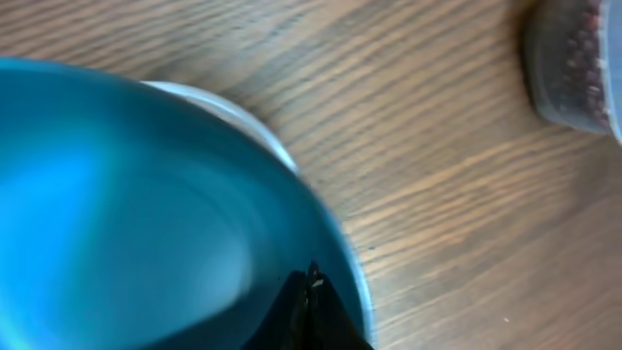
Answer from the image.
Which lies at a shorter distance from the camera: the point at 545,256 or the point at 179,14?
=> That's the point at 179,14.
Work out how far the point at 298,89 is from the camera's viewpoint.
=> It's about 18 cm away.
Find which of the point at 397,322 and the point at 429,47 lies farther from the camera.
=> The point at 397,322 is the more distant one.
